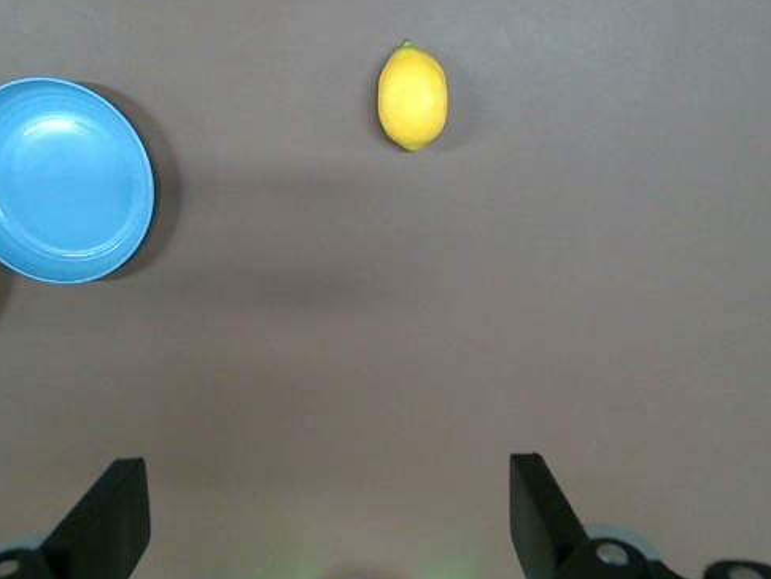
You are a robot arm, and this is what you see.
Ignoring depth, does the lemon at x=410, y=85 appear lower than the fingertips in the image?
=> No.
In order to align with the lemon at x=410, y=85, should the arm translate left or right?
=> From what I can see, right.
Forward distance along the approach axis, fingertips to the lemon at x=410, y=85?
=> 36.7 centimetres from the fingertips.
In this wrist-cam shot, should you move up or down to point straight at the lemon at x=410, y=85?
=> Move up in the image.
